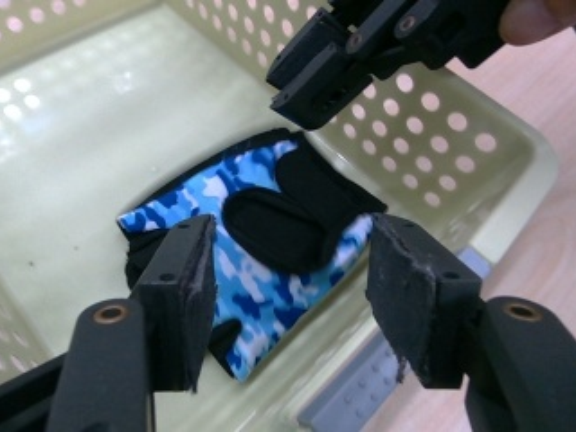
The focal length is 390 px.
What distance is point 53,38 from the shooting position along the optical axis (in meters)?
0.255

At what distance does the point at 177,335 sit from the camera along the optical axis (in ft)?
0.230

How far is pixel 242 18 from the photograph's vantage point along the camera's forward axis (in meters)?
0.241

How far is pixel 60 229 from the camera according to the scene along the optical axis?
19.8cm

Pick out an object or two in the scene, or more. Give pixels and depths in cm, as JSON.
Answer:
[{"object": "camouflage fingerless glove", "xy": [269, 243], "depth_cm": 18.0}, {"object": "perforated basket", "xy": [458, 135], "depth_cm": 18.3}]

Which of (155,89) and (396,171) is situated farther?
(155,89)

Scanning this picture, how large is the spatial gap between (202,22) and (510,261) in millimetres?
250

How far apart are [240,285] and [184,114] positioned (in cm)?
12.8

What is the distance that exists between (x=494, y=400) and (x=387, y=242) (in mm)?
37

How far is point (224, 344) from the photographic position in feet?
0.553

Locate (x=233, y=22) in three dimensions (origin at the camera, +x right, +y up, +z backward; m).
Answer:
(-0.035, 0.124, -0.247)

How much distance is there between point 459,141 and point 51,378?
18.1 centimetres

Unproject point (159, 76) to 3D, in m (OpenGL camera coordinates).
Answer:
(-0.087, 0.094, -0.257)

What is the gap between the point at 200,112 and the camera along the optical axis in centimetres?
24.7

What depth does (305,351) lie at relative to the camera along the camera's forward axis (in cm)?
18.7

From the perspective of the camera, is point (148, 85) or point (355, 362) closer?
point (355, 362)

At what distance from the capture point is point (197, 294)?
0.255 feet

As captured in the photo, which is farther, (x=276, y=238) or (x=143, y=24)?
(x=143, y=24)
